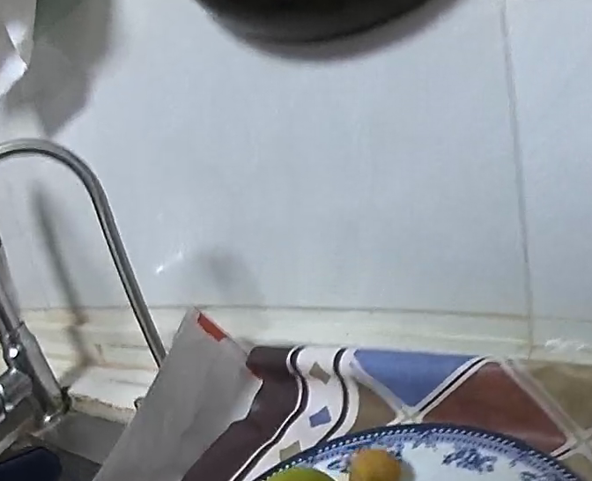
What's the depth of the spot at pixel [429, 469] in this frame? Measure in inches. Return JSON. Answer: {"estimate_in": 10.4}
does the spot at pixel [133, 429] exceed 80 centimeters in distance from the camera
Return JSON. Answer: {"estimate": false}
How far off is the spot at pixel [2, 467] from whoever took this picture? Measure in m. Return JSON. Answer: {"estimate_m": 0.163}
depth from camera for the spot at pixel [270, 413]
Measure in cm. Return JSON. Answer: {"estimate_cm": 37.2}
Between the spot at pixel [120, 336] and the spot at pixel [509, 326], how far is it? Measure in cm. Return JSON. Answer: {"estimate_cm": 40.0}
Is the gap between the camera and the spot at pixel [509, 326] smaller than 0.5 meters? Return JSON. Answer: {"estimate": true}
